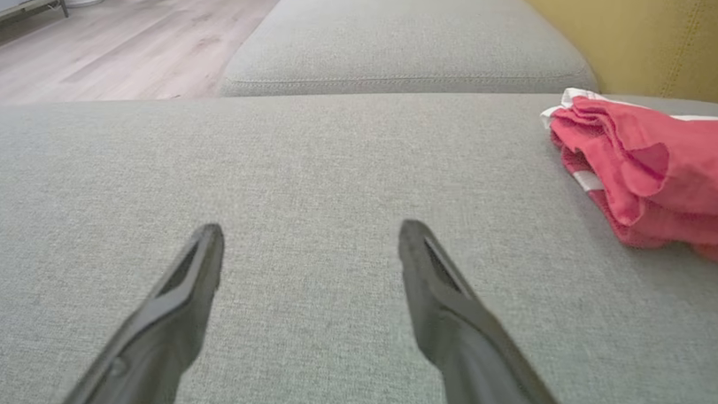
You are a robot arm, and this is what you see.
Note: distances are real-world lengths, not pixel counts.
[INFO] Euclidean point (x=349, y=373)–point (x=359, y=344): 1.5 cm
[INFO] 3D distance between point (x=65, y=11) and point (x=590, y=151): 325.4 cm
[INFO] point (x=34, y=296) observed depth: 22.0 cm
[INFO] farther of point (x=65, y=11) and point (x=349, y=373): Point (x=65, y=11)
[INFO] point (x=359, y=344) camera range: 20.4 cm
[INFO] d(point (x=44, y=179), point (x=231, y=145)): 14.6 cm
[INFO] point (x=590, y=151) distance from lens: 27.6 cm
